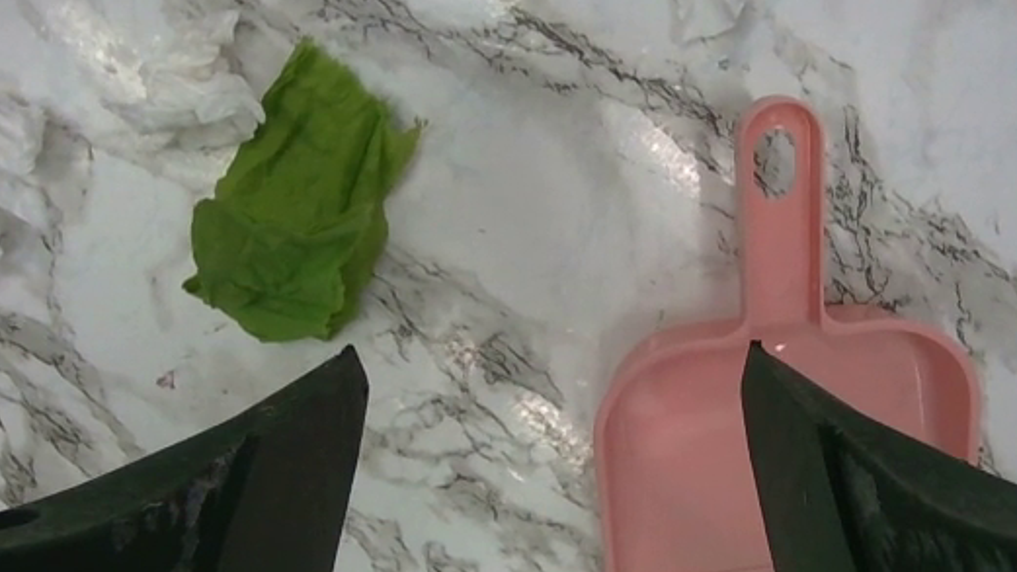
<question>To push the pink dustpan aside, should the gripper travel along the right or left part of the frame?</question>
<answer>right</answer>
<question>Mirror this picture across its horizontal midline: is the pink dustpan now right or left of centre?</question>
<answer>right</answer>
